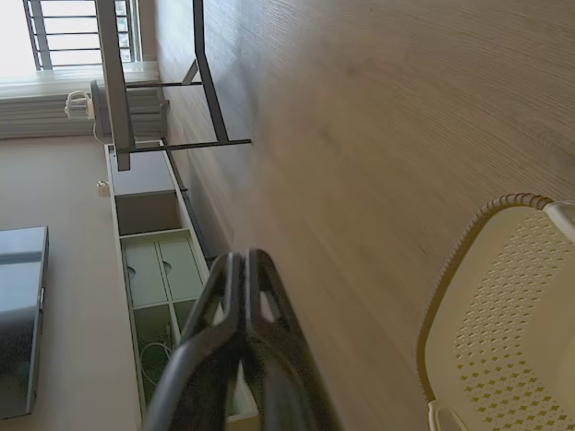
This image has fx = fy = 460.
**Question:** Using depth, how far is pixel (43, 293) from pixel (13, 241)? In meters, please.
**Answer:** Around 0.39 m

**Question:** Depth ordering question: pixel (43, 293) in front of pixel (259, 77) relative to the camera?
**Answer:** No

**Question:** Under 5.3 m from the camera, pixel (13, 241)?
**Answer:** Yes

**Question:** Pixel (22, 186) vs pixel (328, 221): is the first one farther from the camera?
**Answer:** Yes

